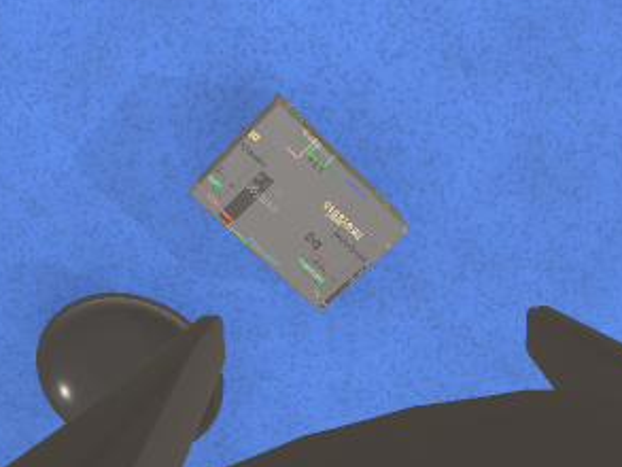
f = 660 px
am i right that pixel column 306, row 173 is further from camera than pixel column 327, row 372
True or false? false
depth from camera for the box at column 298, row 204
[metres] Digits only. 0.275
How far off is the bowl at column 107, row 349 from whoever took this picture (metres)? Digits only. 0.322
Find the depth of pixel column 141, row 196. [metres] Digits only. 0.300
